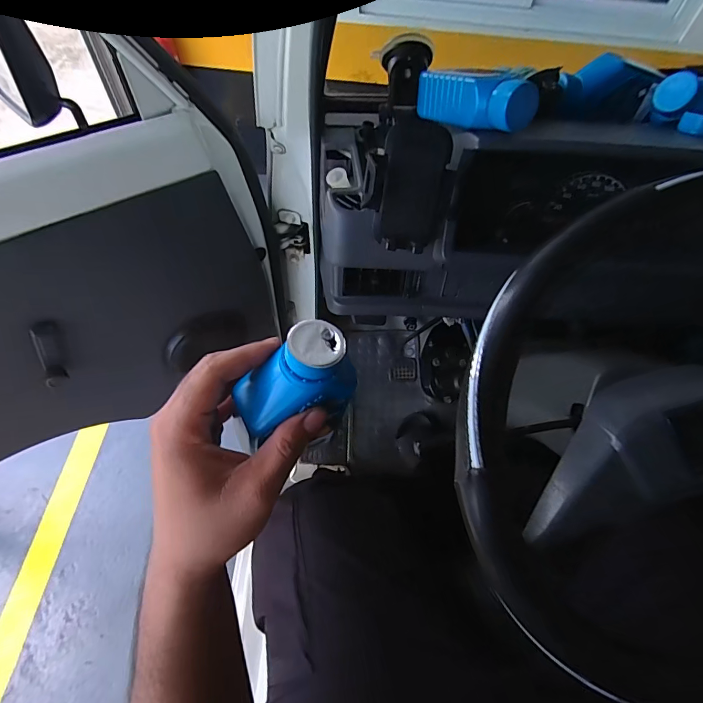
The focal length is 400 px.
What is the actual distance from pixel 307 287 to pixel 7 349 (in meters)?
0.509

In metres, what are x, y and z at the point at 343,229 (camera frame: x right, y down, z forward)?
(-0.009, -0.134, 0.438)

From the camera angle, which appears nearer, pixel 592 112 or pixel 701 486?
pixel 701 486

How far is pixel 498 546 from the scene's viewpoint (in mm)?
288

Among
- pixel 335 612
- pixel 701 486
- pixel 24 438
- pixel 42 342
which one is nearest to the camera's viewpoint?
pixel 701 486

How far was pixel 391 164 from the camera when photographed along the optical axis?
37.8cm

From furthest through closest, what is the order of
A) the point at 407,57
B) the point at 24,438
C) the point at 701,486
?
1. the point at 24,438
2. the point at 407,57
3. the point at 701,486

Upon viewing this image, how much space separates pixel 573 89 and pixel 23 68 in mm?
614

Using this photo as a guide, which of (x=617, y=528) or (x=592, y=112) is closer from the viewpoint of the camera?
(x=617, y=528)

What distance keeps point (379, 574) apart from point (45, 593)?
1531 mm

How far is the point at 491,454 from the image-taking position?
27.6 cm

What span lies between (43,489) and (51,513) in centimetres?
16.4

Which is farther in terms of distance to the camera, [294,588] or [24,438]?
[24,438]

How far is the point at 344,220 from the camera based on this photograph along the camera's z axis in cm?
43.3

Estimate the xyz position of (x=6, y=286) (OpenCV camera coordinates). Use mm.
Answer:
(-507, -96, 585)

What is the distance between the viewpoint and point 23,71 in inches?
17.61

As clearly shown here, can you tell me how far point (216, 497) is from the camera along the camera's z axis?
22.0 cm

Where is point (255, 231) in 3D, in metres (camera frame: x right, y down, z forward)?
(-0.164, -0.204, 0.679)

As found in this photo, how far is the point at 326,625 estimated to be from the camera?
0.406 metres

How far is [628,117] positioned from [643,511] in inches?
17.59

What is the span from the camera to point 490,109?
363mm

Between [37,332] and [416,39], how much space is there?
0.614m

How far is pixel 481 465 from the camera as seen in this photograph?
27.4cm
